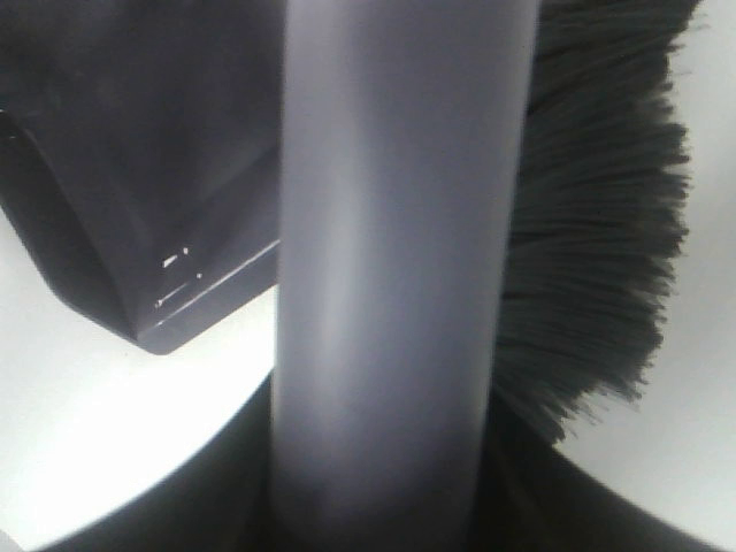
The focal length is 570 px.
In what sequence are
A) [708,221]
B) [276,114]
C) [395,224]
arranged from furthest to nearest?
1. [276,114]
2. [708,221]
3. [395,224]

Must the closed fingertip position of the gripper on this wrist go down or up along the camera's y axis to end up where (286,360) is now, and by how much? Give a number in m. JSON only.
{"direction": "up", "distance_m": 0.017}

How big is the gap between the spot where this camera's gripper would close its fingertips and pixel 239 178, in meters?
0.071

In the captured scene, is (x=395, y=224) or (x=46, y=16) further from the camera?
(x=46, y=16)

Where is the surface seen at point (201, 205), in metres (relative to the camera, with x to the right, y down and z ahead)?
(-0.046, -0.014, 0.159)

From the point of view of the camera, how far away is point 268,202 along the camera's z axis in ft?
0.502

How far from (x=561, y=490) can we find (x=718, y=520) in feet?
0.317

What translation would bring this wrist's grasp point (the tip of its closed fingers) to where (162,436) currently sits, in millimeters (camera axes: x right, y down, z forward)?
(-66, 26, 65)

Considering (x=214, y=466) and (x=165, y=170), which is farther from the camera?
(x=165, y=170)

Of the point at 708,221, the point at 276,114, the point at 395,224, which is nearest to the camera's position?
the point at 395,224

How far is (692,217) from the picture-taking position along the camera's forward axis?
12.7 cm

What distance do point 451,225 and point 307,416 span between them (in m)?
0.031

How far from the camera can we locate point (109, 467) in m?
0.195

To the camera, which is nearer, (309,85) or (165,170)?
(309,85)

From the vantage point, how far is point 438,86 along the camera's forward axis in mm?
67

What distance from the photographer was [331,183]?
2.79 inches

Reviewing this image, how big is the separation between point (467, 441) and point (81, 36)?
0.144 metres

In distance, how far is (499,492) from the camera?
0.076m

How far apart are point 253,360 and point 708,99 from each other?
0.425 feet

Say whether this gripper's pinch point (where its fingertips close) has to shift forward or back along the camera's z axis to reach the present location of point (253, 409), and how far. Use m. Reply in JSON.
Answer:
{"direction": "back", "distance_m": 0.025}

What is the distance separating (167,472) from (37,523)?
0.217ft

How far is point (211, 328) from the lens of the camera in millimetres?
168

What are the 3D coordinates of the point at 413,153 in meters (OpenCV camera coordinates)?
(0.005, -0.012, 0.068)

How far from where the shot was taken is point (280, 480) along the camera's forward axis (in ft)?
0.263

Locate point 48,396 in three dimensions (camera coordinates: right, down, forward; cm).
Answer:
(-10.7, 4.7, 19.4)

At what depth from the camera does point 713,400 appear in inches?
5.31

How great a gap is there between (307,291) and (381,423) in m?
0.019
